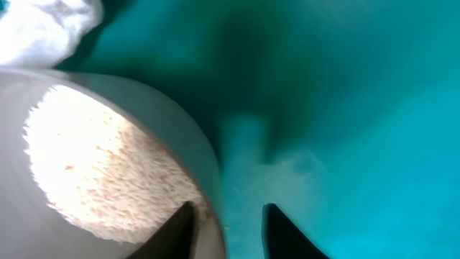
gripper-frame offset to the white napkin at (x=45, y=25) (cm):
7 left, 7 up, 2 forward
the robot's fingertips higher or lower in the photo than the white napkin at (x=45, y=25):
lower
